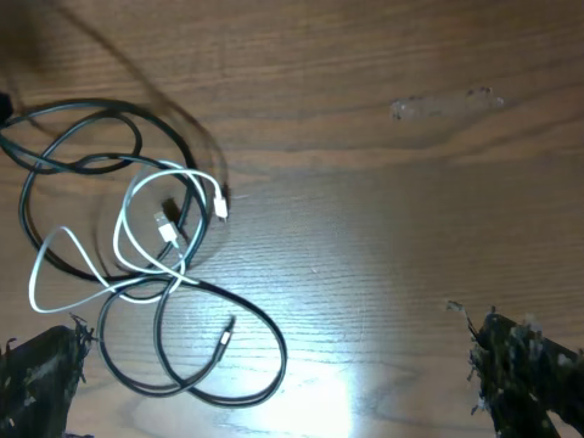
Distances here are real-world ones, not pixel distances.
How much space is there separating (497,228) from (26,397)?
0.326 meters

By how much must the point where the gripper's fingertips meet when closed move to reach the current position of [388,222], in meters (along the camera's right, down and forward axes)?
(0.084, -0.032, 0.229)

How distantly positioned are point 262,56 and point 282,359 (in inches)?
10.08

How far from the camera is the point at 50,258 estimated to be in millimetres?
349

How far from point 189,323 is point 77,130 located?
0.194 metres

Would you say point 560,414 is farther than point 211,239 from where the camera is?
No

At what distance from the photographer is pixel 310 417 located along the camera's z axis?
363mm

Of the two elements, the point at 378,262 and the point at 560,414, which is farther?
the point at 378,262

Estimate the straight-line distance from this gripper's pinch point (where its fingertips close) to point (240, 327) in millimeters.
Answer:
266

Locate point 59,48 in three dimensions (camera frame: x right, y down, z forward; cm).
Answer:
(-19.3, -14.2, 31.2)

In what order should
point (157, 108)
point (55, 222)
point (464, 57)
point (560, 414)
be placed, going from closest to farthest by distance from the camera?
point (560, 414) < point (464, 57) < point (157, 108) < point (55, 222)

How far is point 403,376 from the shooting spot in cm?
34.9

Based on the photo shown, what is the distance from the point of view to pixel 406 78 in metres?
0.302

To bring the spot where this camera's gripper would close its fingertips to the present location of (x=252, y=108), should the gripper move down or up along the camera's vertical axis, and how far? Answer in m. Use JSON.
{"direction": "up", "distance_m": 0.122}

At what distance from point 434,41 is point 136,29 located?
230 millimetres

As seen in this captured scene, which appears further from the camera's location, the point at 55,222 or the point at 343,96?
the point at 55,222

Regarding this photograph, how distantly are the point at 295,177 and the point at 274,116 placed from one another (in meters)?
0.051

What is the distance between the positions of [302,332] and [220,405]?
108 mm

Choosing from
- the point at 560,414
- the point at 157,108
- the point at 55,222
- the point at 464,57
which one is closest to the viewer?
the point at 560,414

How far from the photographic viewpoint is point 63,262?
13.74 inches

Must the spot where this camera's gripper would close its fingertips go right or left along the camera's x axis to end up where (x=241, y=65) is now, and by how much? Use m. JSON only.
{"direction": "left", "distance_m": 0.033}

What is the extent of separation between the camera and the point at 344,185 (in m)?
0.320

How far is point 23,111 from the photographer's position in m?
0.324

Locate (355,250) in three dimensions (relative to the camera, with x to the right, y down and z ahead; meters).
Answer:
(0.052, 0.026, 0.330)

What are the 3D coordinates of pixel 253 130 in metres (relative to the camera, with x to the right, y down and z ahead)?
(-0.031, -0.071, 0.316)

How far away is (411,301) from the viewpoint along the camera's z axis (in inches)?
13.19

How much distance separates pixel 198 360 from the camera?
360 millimetres
